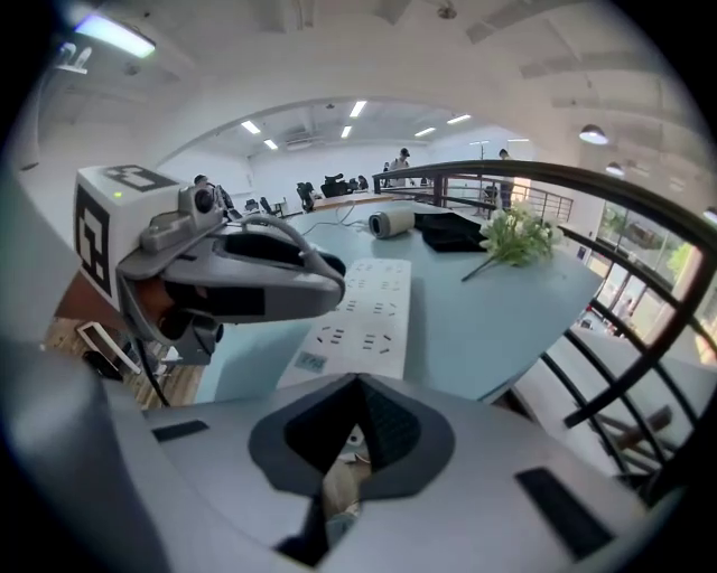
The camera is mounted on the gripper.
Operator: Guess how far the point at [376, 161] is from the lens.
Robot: 5162 millimeters
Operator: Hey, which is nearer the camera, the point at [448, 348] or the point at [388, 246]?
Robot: The point at [448, 348]
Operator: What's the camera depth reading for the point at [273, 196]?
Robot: 5309 millimeters
